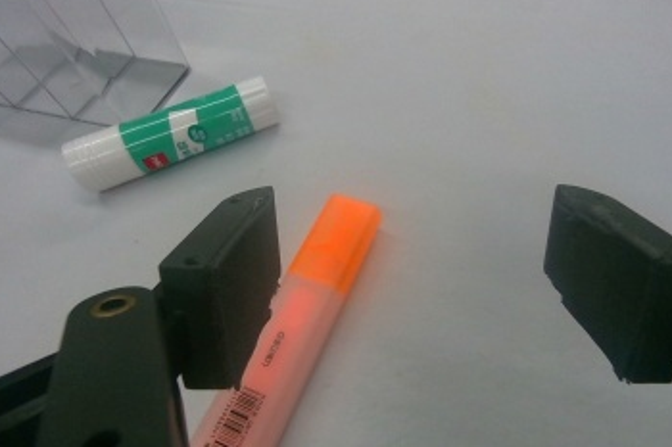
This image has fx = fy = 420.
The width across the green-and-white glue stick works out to 2.4 centimetres.
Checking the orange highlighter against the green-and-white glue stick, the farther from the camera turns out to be the green-and-white glue stick.
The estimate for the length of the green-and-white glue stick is 9.6 centimetres.
